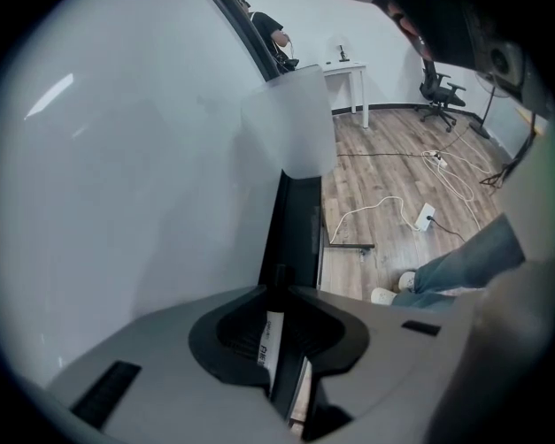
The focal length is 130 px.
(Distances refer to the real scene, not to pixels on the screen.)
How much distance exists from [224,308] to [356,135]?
1.869m

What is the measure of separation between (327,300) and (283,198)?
0.378 ft

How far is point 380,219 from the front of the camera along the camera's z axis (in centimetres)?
82.2

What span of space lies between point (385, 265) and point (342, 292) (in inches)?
13.02

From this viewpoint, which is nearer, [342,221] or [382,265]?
[382,265]

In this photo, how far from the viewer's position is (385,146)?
1.040m

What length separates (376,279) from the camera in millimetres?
699

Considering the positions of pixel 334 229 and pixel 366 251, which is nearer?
pixel 366 251

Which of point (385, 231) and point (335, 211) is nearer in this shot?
point (385, 231)

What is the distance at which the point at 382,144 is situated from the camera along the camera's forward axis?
3.482 feet

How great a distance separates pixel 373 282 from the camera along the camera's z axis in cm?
70.3

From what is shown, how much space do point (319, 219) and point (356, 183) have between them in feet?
3.764

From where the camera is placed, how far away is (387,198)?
85.2cm

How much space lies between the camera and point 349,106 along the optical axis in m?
1.475

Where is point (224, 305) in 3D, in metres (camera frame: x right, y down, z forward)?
(-0.030, 0.048, 0.066)

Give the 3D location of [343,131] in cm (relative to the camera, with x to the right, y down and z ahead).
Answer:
(83.9, -114.4, 139.2)

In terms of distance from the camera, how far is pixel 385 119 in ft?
3.855

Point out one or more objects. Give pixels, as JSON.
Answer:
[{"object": "long black tray", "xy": [299, 219]}, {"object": "big white whiteboard", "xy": [127, 170]}]
